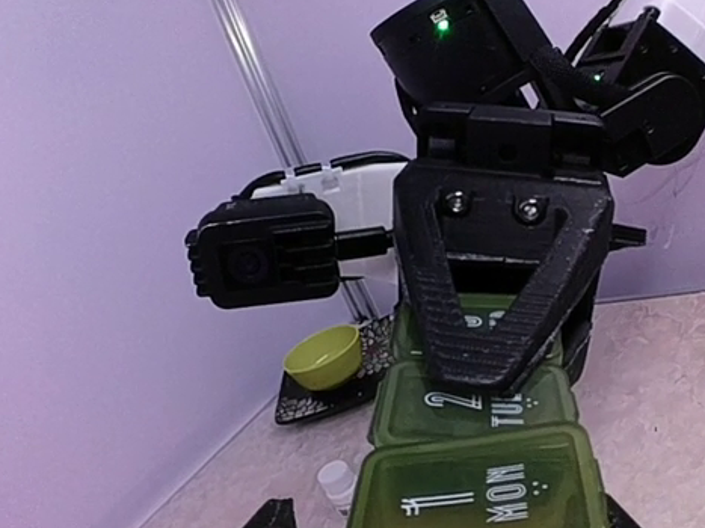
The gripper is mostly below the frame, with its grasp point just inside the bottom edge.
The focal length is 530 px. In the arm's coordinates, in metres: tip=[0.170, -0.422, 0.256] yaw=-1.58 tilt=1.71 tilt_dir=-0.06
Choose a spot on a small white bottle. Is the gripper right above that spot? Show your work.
Small white bottle: pixel (335, 477)
Spot straight below the gripper: (437, 522)
Offset right in the picture: about -0.162 m
Offset up in the picture: about 0.276 m
Picture right, in the arm's axes = (cos(yaw), sin(yaw)) = (cos(-1.58), sin(-1.58)) = (-0.009, -1.000)
Picture up, in the arm's axes = (-sin(yaw), cos(yaw)) = (1.000, -0.009)
Move = offset right * picture right + offset up * picture up = -0.162 * (-0.009, -1.000) + 0.276 * (1.000, -0.009) = (0.277, 0.160) m
New position = tip + move = (0.170, -0.422) + (0.277, 0.160) = (0.447, -0.262) m
Distance to move = sqrt(0.277^2 + 0.160^2) = 0.320 m
Lined up (within 0.02 m)? 0.320 >= 0.02, so no
